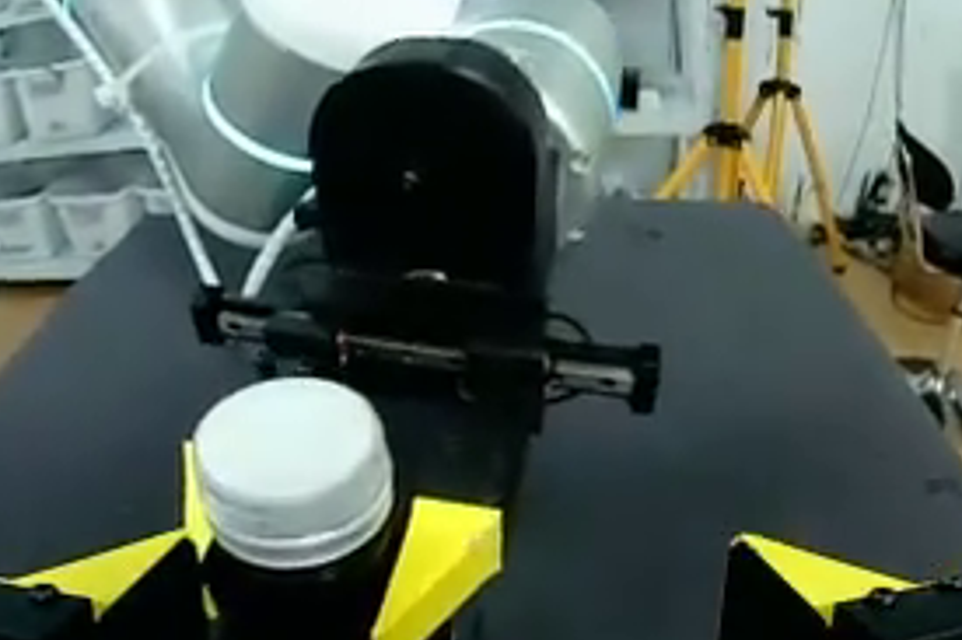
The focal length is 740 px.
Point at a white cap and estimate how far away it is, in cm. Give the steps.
Location: (295, 463)
Endpoints: (197, 473), (390, 473)
Size in the image = 390 - 197 = 193 px
True size ≈ 3.8 cm
Distance from the camera = focal length × true size / size in the image = 740 × 3.8 / 193 = 14.6 cm
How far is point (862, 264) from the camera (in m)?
2.294
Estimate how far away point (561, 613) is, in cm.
32.0
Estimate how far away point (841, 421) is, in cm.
42.4
